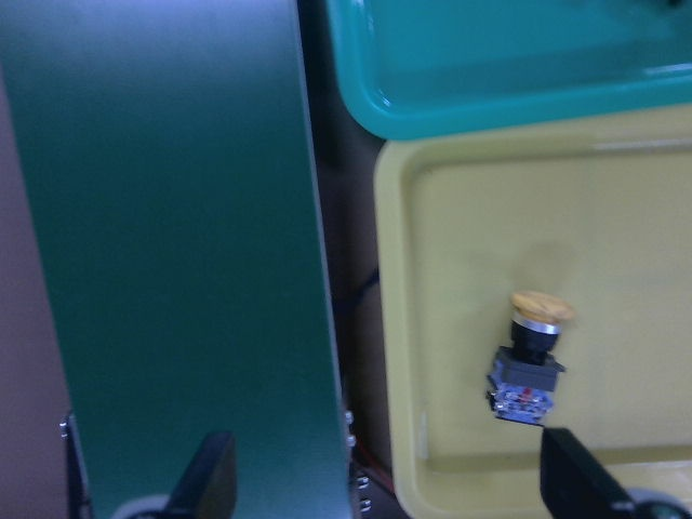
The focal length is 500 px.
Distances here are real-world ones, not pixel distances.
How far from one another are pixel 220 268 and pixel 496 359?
0.189 meters

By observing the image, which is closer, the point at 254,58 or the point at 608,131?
the point at 254,58

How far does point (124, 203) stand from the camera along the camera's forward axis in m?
0.254

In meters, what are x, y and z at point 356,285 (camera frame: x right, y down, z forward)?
(0.003, 0.020, 0.334)

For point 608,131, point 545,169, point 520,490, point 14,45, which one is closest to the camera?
point 14,45

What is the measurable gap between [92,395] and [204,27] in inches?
7.90

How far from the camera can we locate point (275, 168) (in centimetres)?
25.1

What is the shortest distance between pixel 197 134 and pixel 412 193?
136mm

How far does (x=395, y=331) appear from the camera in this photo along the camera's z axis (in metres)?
0.308

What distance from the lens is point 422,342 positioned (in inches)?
13.28

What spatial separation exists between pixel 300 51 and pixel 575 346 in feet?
0.840

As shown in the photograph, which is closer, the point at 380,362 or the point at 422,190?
the point at 422,190

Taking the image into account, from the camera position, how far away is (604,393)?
342 mm

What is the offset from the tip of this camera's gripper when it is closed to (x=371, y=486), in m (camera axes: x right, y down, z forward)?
(0.003, 0.104, 0.197)

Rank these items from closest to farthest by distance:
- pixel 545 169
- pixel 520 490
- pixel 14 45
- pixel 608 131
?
pixel 14 45 → pixel 608 131 → pixel 545 169 → pixel 520 490

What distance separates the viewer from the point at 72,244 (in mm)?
257

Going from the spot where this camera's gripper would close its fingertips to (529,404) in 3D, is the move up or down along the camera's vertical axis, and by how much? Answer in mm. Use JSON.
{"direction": "down", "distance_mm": 34}

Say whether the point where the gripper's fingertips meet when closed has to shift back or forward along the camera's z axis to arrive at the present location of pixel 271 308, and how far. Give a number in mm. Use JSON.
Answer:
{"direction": "forward", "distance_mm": 103}

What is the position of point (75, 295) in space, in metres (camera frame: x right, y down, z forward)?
(-0.145, 0.021, 0.262)

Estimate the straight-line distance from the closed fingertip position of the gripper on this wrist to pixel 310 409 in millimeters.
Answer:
119

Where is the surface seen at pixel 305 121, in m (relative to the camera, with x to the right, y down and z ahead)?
(-0.023, -0.067, 0.248)

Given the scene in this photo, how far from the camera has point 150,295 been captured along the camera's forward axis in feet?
0.859

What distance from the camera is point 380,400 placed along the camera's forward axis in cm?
34.8

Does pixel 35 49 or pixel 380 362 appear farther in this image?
pixel 380 362

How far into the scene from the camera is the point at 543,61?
305mm

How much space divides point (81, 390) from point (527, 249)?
27.7cm

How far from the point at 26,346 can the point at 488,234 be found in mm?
323
